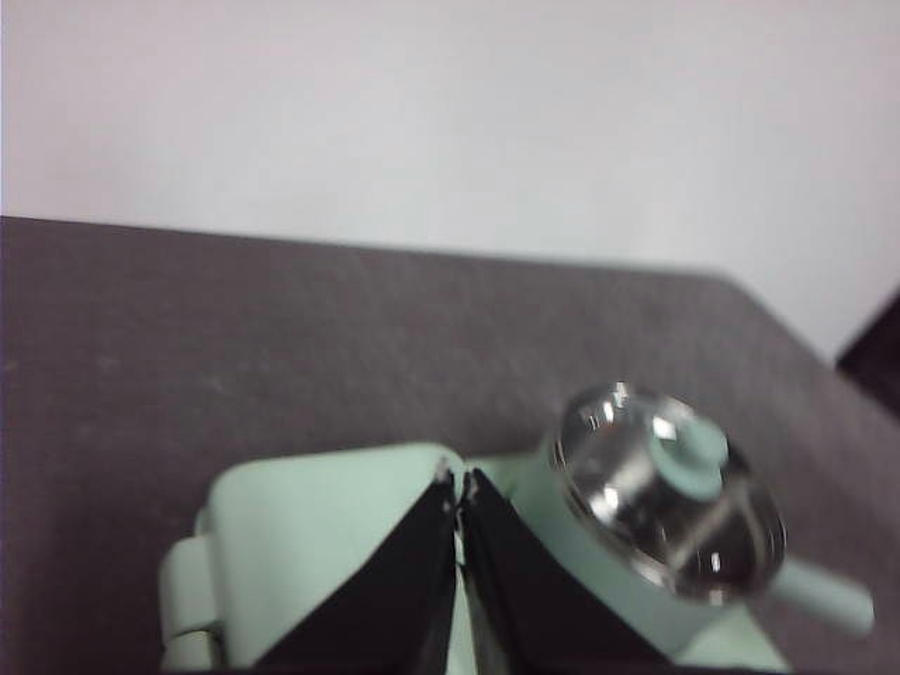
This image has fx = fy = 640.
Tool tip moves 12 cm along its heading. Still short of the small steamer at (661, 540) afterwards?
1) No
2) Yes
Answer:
2) Yes
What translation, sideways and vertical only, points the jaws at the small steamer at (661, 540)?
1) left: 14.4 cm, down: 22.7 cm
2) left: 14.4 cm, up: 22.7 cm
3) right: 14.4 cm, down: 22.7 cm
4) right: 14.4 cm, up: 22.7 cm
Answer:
3) right: 14.4 cm, down: 22.7 cm
